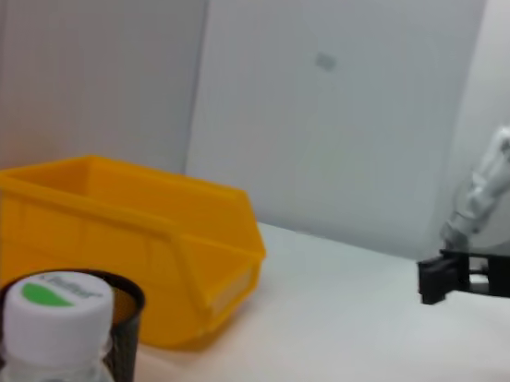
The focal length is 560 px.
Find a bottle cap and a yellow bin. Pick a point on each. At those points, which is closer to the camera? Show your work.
Bottle cap: at (55, 304), depth ~ 17.3 cm
Yellow bin: at (139, 241), depth ~ 45.1 cm
Depths: 17.3 < 45.1
Answer: bottle cap
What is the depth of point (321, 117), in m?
0.847
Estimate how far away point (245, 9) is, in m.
0.842
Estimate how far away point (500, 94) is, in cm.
236.8
